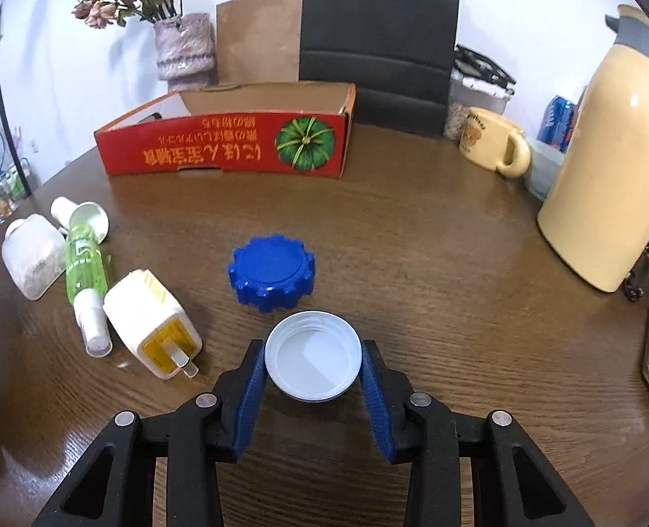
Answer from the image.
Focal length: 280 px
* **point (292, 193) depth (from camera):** 25.3 centimeters.
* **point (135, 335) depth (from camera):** 9.8 centimeters.
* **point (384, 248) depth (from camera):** 20.4 centimeters.
